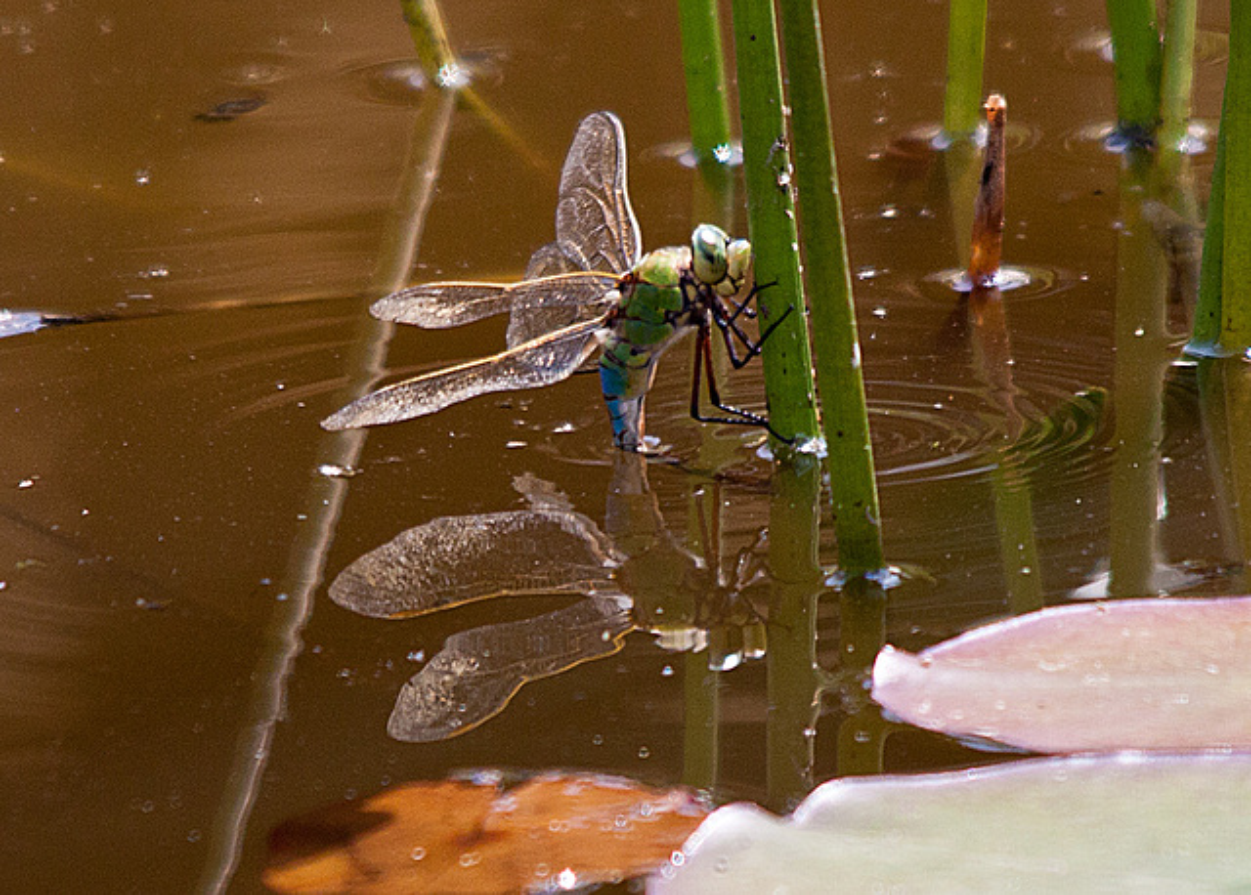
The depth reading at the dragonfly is 38.0 cm.
